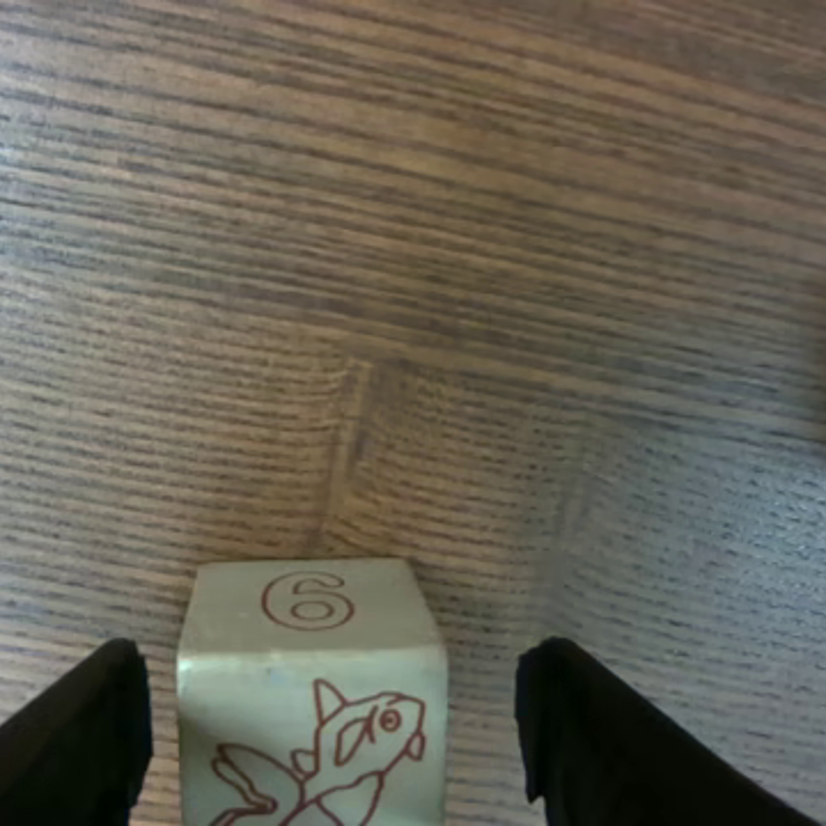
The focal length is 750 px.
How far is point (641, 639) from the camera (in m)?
0.121
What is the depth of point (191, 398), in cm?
10.8
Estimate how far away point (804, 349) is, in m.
0.115
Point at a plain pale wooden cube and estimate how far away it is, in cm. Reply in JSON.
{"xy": [310, 657], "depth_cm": 8.3}
